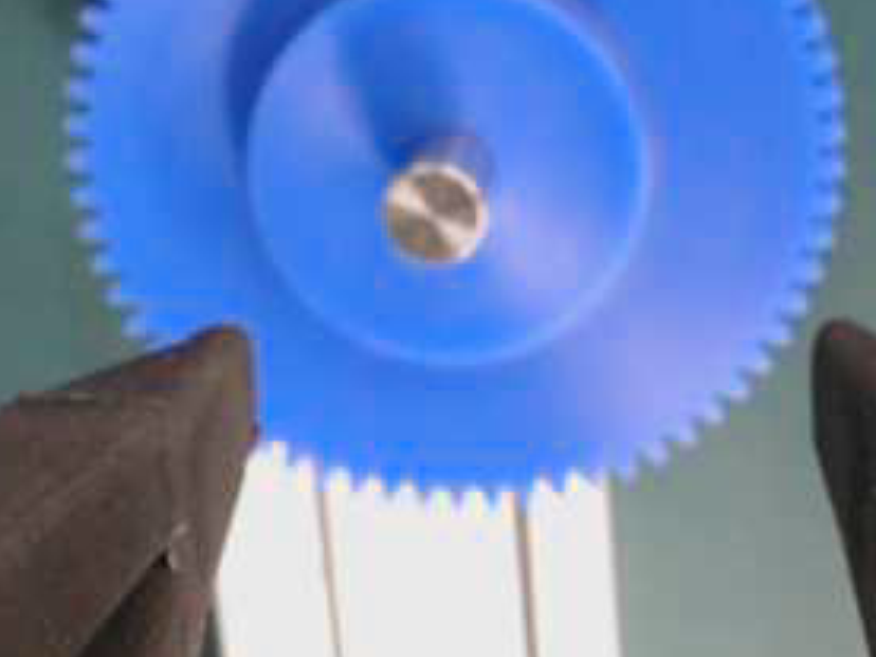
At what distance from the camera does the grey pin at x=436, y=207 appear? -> It's roughly 241 mm from the lens.
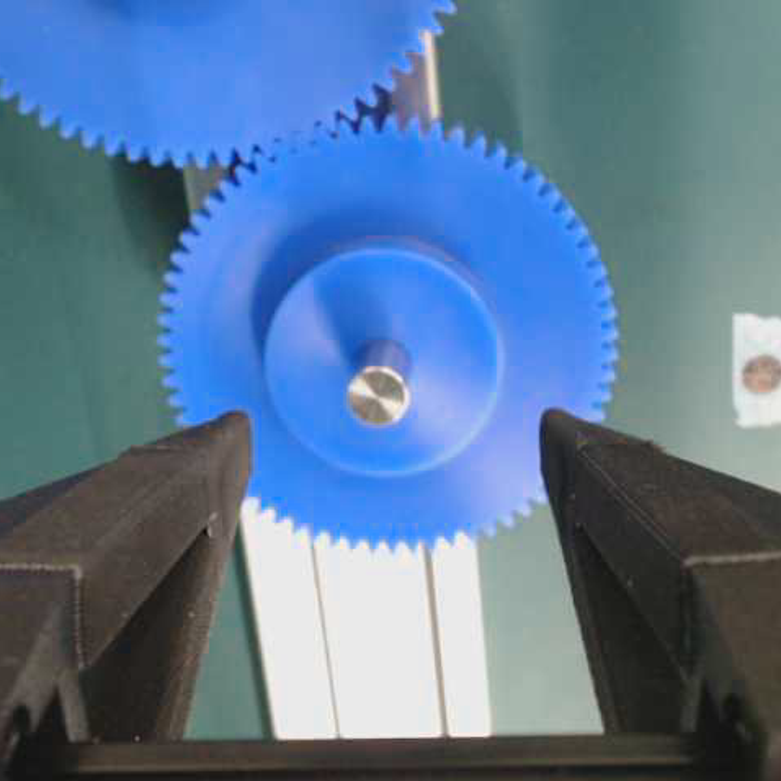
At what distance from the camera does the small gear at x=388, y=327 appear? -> It's roughly 222 mm from the lens.
